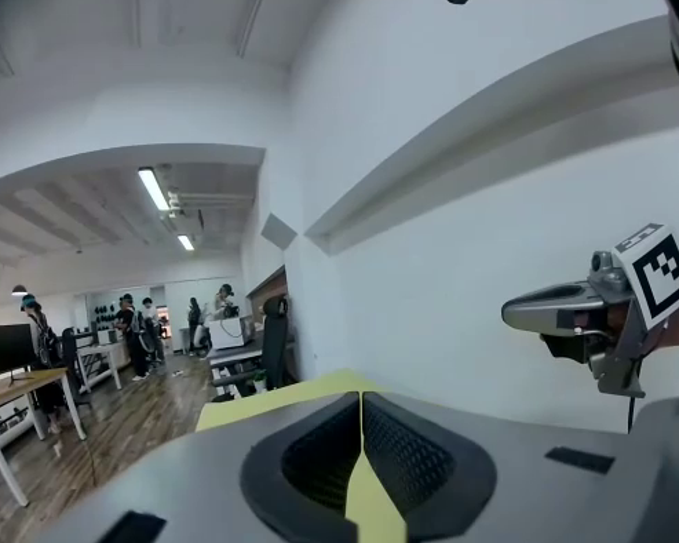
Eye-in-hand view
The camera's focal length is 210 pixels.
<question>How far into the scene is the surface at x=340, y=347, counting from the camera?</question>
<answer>It's roughly 4.0 feet from the lens.</answer>
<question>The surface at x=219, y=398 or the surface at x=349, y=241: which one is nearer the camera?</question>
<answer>The surface at x=349, y=241, by the look of it.</answer>
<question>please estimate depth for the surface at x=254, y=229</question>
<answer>Around 10.7 feet.</answer>
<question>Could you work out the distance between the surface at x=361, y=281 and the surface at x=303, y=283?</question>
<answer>~1.2 feet</answer>
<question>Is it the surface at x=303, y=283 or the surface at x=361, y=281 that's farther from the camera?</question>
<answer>The surface at x=303, y=283 sits farther back.</answer>
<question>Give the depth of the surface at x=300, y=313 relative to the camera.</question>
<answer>Roughly 4.3 feet.</answer>
